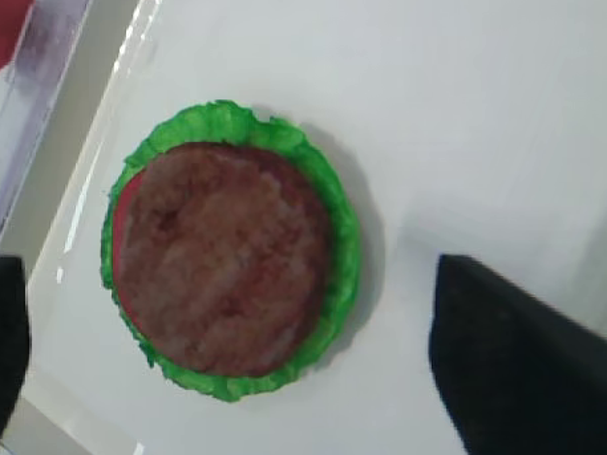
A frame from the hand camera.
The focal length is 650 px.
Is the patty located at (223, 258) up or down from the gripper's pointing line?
down
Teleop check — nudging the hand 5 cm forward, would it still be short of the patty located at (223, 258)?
yes
